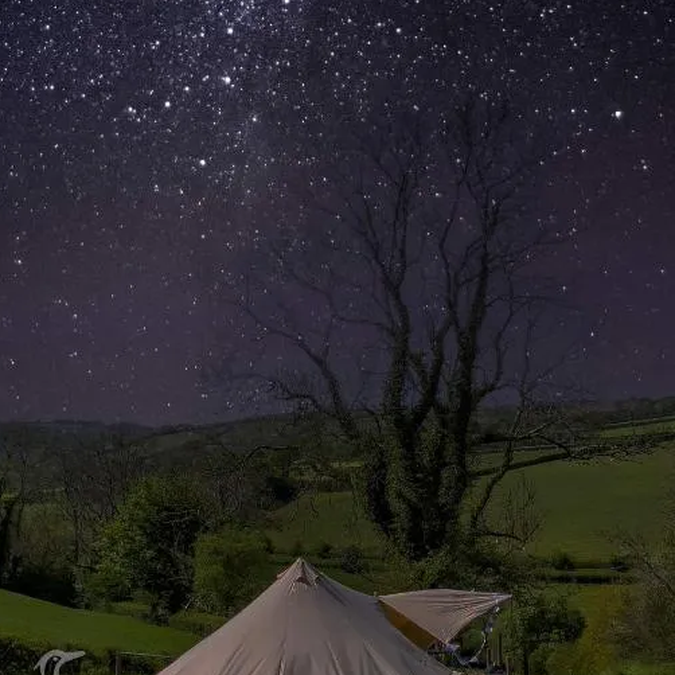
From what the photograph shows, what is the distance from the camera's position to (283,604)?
1333cm

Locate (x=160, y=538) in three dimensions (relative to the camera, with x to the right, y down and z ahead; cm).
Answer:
(-747, 849, 3919)

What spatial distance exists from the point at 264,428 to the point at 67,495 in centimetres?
3056

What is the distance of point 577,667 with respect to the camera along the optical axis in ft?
91.2

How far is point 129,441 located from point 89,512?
6.58 m

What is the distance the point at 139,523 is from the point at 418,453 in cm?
1725

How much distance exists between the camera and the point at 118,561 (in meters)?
38.9

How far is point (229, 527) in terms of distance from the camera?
31870mm

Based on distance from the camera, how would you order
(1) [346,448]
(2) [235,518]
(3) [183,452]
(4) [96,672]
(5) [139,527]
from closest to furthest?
(4) [96,672] → (1) [346,448] → (2) [235,518] → (5) [139,527] → (3) [183,452]

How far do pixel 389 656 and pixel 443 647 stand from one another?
5.33m

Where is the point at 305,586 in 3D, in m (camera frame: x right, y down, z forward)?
(-0.46, 3.66, 13.60)

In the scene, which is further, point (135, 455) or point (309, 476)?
point (135, 455)

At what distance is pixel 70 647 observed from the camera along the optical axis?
2244cm

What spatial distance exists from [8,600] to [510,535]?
17.1 m

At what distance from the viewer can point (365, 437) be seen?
87.4ft

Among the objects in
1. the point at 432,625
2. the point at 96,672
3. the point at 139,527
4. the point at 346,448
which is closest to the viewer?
the point at 432,625

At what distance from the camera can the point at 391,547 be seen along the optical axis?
2562 centimetres

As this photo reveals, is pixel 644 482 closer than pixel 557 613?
No

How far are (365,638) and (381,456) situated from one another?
13.5m

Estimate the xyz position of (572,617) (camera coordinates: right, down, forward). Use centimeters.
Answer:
(763, 912, 3009)

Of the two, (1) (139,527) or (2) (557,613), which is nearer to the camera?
(2) (557,613)

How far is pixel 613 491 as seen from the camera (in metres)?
52.1

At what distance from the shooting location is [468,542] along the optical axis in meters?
25.1
